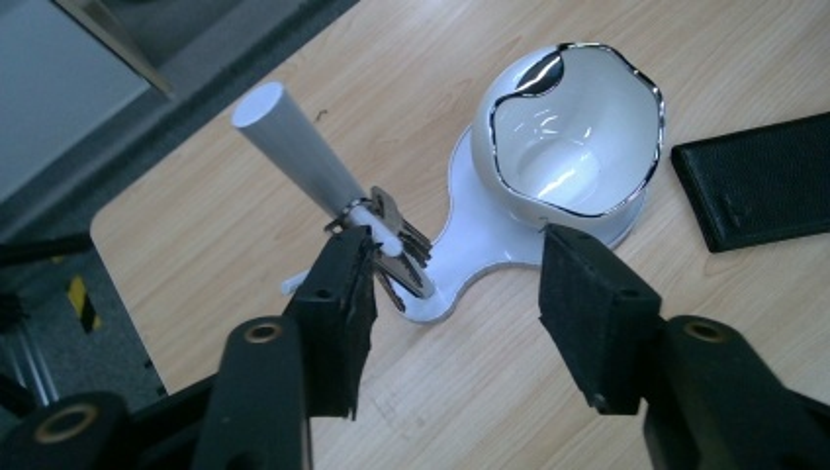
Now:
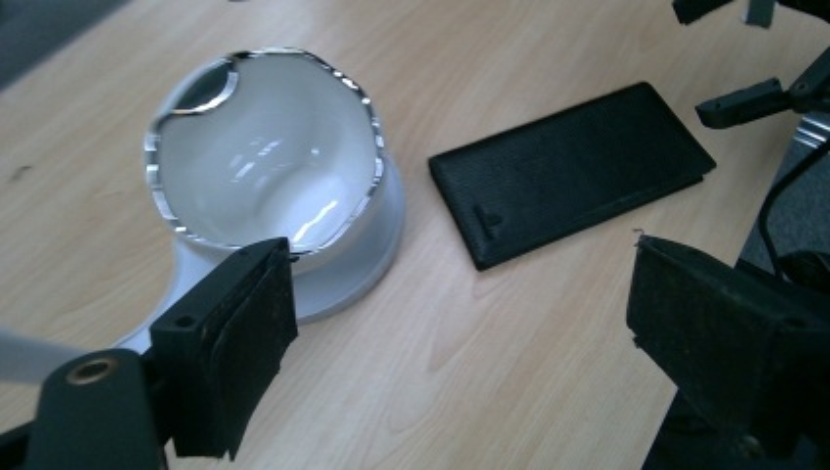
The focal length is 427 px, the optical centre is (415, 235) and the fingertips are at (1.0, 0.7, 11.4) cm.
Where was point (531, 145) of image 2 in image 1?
[786, 145]
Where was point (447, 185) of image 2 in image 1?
[692, 172]
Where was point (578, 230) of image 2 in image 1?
[820, 232]
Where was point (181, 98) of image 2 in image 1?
[519, 81]
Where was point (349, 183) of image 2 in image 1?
[602, 158]
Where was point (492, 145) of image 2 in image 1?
[744, 141]
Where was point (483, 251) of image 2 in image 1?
[722, 235]
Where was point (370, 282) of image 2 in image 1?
[612, 246]
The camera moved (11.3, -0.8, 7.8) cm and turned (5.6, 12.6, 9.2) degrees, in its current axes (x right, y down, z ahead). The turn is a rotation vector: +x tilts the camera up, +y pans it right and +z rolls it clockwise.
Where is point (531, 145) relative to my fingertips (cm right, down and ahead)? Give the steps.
Same point in image 1: (786, 145)
Lens distortion: small
Corrected for the turn = (786, 145) rotated by (-5.6, -12.6, -9.2) degrees = (629, 155)
Shift in x = 629 - 531 = 98 px
Pixels from centre = 629 - 415 = 214 px
Depth = (focal length · move right - pixels from centre · move ahead) / shift = (427 · 11.3 - 214 · 7.8) / 98 = (4825.1 - 1669.2) / 98 = 3155.9 / 98 = 32.2 cm
Right of the camera = (x - centre x) · depth / focal length = (531 - 415) · 32.2 / 427 = 8.7 cm
Down from the camera = (y - centre y) · depth / focal length = (145 - 235) · 32.2 / 427 = -6.8 cm
Offset = (right, down, depth) - fingertips = (8.7, -6.8, 32.2) - (1.0, 0.7, 11.4) = (7.7, -7.5, 20.8) cm
If I closed now, would that point be between the fingertips? no
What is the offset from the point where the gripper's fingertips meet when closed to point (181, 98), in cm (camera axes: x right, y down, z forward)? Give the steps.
Same point in image 1: (519, 81)
Lens distortion: small
Corrected for the turn = (519, 81) rotated by (-5.6, -12.6, -9.2) degrees = (401, 123)
Shift in x = 401 - 181 = 220 px
Pixels from centre = 401 - 415 = -14 px
Depth = (focal length · move right - pixels from centre · move ahead) / shift = (427 · 11.3 - (-14) · 7.8) / 220 = (4825.1 - (-109.2)) / 220 = 4934.3 / 220 = 22.4 cm
Right of the camera ≈ -12.4 cm
Down from the camera ≈ -7.3 cm
Offset = (right, down, depth) - fingertips = (-12.4, -7.3, 22.4) - (1.0, 0.7, 11.4) = (-13.4, -8.0, 11.0) cm
If I closed now, would that point be between the fingertips? no
